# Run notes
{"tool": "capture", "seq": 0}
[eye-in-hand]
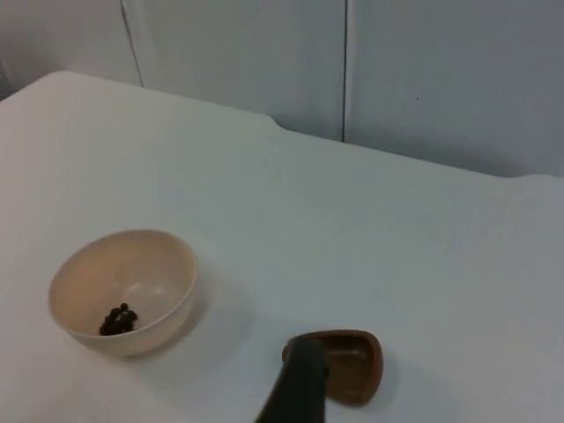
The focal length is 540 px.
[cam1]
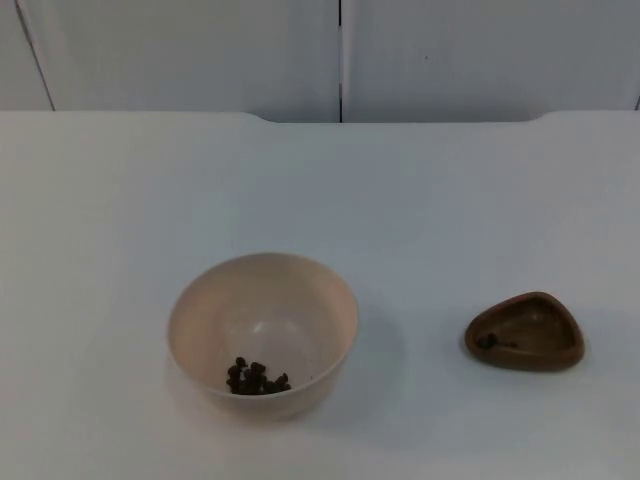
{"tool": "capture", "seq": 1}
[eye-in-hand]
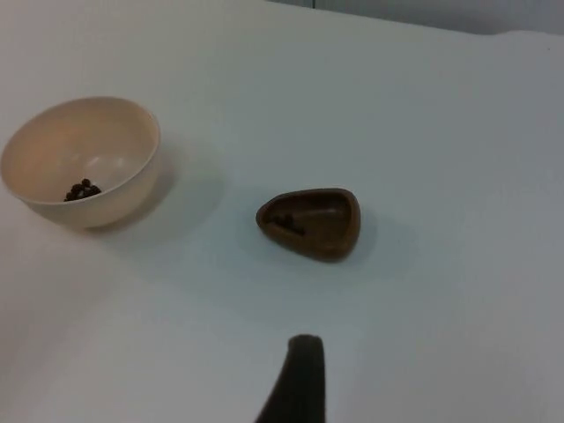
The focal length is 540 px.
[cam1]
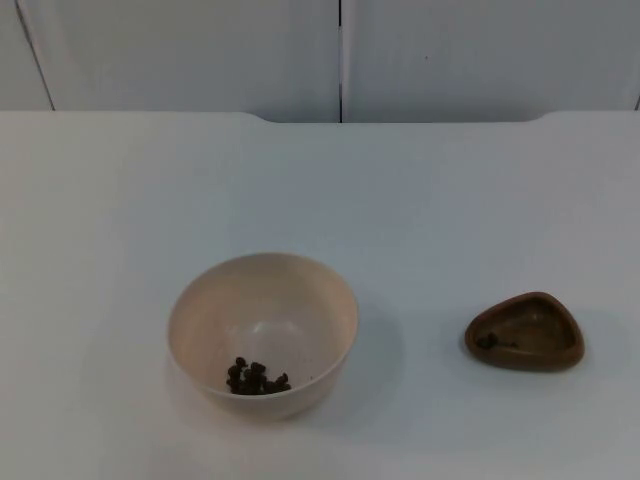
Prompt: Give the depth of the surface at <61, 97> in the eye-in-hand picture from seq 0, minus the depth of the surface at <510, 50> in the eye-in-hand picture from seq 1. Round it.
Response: 0.32 meters

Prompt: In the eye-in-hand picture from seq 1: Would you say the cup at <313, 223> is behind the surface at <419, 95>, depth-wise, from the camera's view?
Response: no

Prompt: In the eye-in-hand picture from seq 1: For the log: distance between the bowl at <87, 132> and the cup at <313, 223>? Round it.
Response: 0.26 meters

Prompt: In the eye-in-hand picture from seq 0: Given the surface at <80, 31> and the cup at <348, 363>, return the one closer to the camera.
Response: the cup at <348, 363>

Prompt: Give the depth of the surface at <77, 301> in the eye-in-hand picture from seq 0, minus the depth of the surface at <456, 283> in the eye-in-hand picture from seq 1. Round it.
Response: 0.11 meters

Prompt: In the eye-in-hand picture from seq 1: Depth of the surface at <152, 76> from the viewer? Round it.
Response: 0.68 meters

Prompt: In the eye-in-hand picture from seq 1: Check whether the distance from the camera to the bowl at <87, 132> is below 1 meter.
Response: yes

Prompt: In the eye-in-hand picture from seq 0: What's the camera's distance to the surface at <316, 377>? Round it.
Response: 0.10 meters

